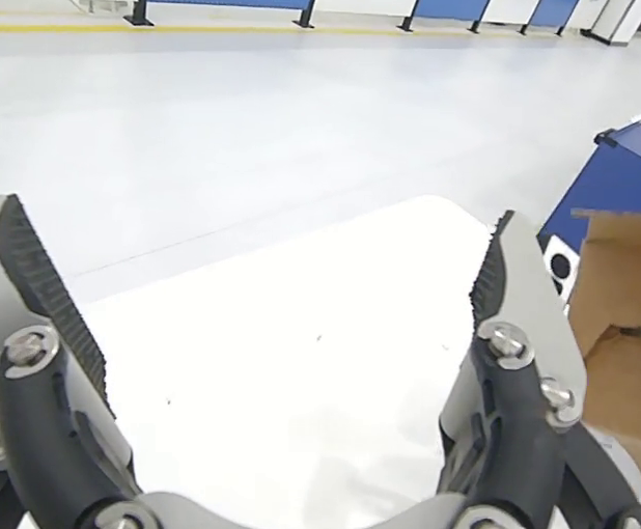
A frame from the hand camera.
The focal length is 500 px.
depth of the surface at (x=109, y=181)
1.75 m.

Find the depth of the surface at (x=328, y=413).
0.50 m.

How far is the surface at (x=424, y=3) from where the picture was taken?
4.47 m.

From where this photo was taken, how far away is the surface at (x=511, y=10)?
5.37 m.

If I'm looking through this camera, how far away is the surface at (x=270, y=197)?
1.97 m.

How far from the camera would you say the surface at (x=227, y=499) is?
0.41 m.

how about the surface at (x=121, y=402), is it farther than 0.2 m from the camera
Yes.

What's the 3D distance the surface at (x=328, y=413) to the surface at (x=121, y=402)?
0.19 m.

